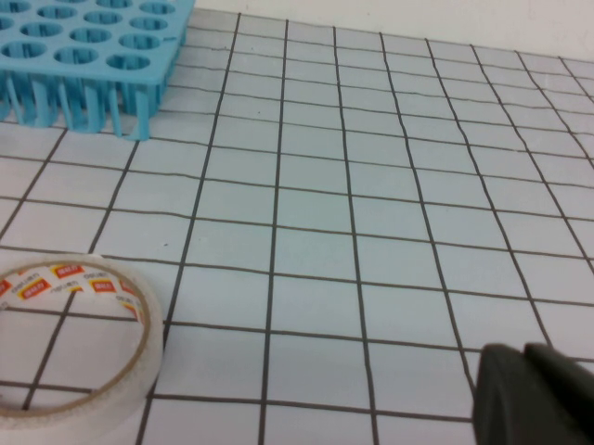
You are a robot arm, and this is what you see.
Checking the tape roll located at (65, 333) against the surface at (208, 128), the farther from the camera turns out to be the surface at (208, 128).
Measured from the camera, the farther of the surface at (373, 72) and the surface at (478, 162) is the surface at (373, 72).
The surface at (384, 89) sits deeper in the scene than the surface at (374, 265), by 17.5 centimetres.
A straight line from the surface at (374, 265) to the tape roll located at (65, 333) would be 16.6 centimetres long.
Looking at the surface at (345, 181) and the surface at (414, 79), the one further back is the surface at (414, 79).
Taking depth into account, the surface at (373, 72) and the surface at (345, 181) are 18.1 centimetres apart.
